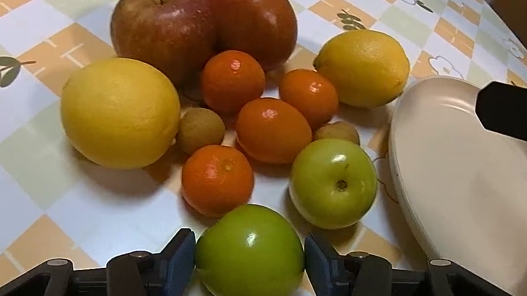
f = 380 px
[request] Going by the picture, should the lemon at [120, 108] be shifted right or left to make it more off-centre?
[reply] Left.
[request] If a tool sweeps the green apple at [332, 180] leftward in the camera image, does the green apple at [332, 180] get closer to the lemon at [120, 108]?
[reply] Yes.
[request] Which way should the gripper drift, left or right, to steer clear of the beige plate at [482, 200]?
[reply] Left.
